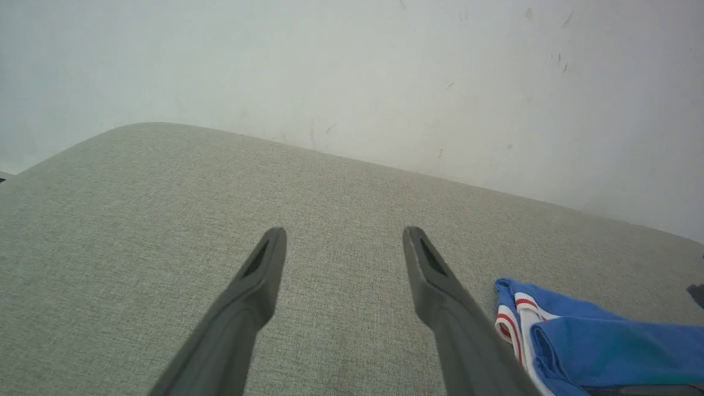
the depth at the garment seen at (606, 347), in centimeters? It's about 20.4 cm away.
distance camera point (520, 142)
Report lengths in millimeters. Point (520, 142) sits about 575 mm away.
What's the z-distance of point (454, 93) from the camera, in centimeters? 54.2 cm or so.
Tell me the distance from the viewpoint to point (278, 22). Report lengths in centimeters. Roughly 51.0 cm.
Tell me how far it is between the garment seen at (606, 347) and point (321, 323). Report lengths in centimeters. Estimated: 20.2 cm.
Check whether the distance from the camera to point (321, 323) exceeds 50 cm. no
